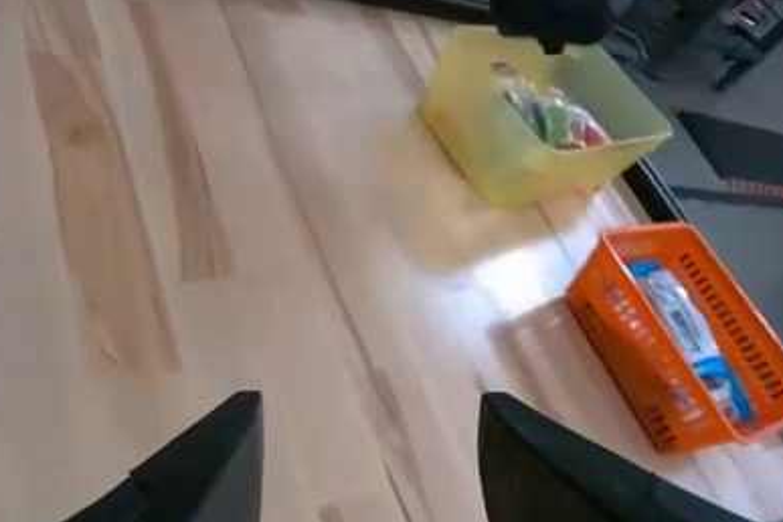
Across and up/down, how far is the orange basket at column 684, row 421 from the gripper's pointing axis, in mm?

203 mm right; 140 mm down

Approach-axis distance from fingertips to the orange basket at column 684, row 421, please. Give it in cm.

25.0 cm

